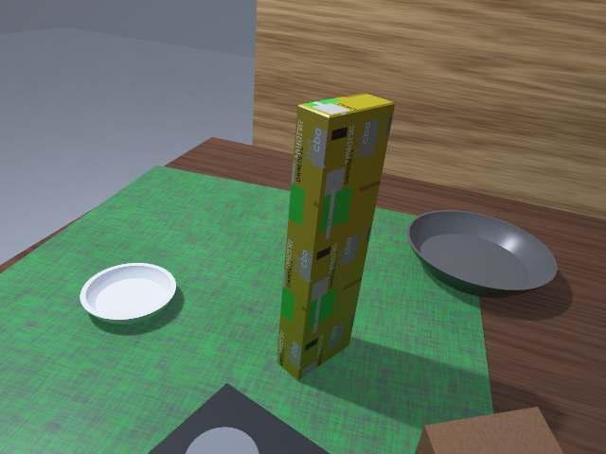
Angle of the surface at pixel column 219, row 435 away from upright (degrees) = 90
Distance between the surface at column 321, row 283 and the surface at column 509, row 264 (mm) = 240
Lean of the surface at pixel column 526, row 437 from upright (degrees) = 75
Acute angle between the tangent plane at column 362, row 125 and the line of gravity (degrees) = 0
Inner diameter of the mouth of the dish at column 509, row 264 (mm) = 124
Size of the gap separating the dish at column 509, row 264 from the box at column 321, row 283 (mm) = 101
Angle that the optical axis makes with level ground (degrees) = 30
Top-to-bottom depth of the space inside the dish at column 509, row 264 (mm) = 18
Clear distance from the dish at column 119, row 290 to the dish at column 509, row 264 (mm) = 198
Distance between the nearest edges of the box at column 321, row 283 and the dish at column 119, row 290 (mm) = 89
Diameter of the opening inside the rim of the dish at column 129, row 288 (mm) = 59
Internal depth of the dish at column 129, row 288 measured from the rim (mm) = 9
